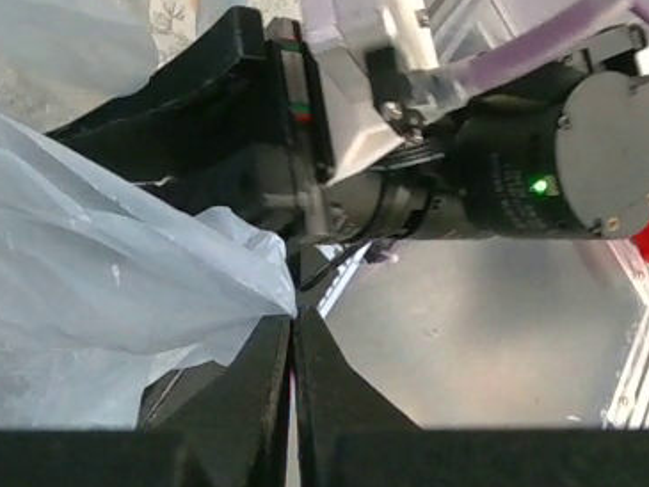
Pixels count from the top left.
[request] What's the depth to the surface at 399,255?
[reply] 65.3 centimetres
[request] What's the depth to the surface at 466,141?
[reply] 27.0 centimetres
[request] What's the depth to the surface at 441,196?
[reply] 28.8 centimetres
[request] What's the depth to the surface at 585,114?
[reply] 24.4 centimetres
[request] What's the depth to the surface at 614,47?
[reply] 25.9 centimetres
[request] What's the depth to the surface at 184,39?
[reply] 52.6 centimetres
